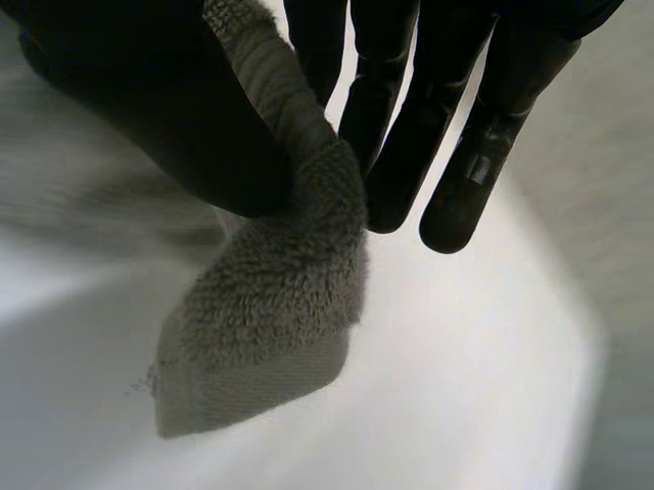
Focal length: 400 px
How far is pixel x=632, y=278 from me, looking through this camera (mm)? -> 539 millimeters
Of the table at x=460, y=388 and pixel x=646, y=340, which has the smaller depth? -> the table at x=460, y=388
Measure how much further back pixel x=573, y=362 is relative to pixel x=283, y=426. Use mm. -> 286 millimeters
